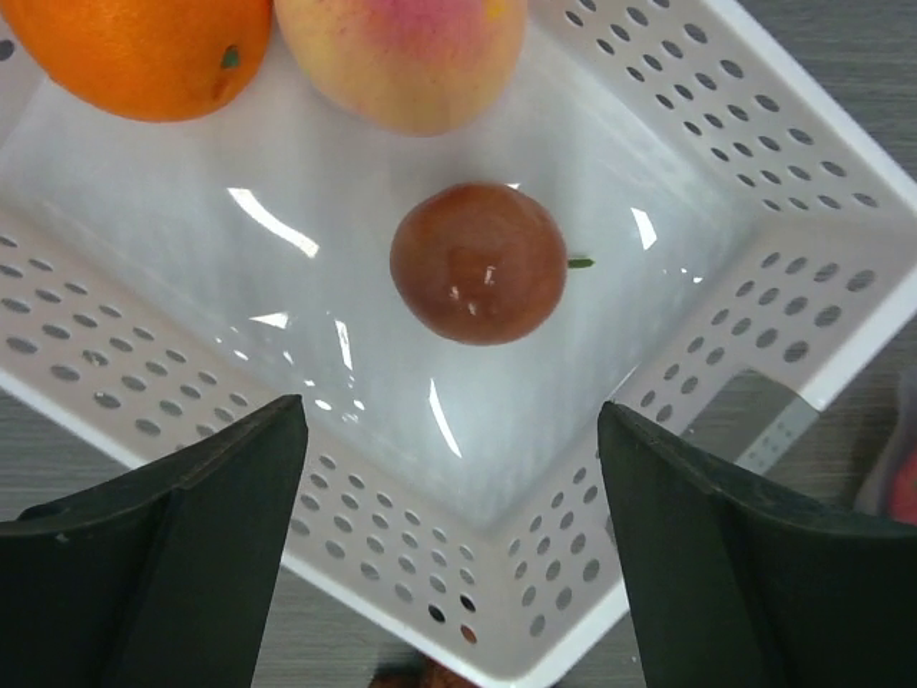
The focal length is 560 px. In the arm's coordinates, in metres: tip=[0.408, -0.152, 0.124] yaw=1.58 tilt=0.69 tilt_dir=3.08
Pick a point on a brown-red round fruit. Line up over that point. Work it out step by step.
Brown-red round fruit: pixel (479, 251)
Going straight down, the gripper lands at: (439, 342)
Gap right in the image: about 0.011 m
Gap up in the image: about 0.040 m
Image right, in the arm's axes = (cos(yaw), sin(yaw)) = (cos(1.58), sin(1.58)) = (-0.009, 1.000)
Image up, in the arm's axes = (-sin(yaw), cos(yaw)) = (-1.000, -0.009)
Move = gap right * image right + gap up * image up = 0.011 * (-0.009, 1.000) + 0.040 * (-1.000, -0.009) = (-0.040, 0.011) m
Goal = tip + move = (0.408, -0.152) + (-0.040, 0.011) = (0.368, -0.141) m
Distance to move = sqrt((-0.040)^2 + 0.011^2) = 0.041 m
Already lined up (within 0.02 m)? 0.041 >= 0.02, so no
